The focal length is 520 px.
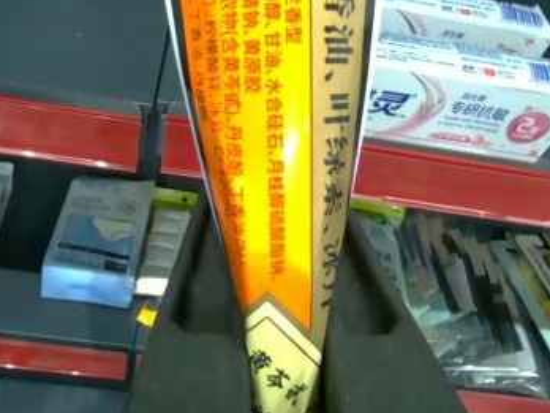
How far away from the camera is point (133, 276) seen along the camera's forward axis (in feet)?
2.23

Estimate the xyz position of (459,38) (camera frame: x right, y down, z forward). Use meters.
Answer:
(0.133, -0.123, 0.397)

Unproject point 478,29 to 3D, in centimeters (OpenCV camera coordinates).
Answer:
(14.5, -12.9, 39.4)

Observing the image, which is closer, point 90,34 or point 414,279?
point 90,34

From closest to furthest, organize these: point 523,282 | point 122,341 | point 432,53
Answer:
point 432,53
point 122,341
point 523,282

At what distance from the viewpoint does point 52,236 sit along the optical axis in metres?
0.68

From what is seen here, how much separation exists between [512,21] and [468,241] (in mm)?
512

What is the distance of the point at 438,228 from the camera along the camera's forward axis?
2.783 feet

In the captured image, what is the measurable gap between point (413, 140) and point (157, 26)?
21.3 centimetres

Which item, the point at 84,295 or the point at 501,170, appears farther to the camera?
the point at 84,295

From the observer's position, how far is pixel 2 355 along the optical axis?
643 mm

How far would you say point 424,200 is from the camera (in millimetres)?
388

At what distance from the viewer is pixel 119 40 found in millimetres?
379

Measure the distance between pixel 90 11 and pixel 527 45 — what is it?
1.090ft

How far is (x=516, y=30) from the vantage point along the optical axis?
0.40 metres

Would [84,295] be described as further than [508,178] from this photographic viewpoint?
Yes

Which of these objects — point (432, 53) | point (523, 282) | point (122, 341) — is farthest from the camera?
point (523, 282)

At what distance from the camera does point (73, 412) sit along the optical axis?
0.97 m

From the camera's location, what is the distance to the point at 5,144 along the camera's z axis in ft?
1.09

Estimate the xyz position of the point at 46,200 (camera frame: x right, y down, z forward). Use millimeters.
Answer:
(-350, -9, 759)

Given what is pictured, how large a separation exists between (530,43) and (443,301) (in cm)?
43.7

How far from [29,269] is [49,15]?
16.97 inches

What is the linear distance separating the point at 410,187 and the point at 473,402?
0.50 m
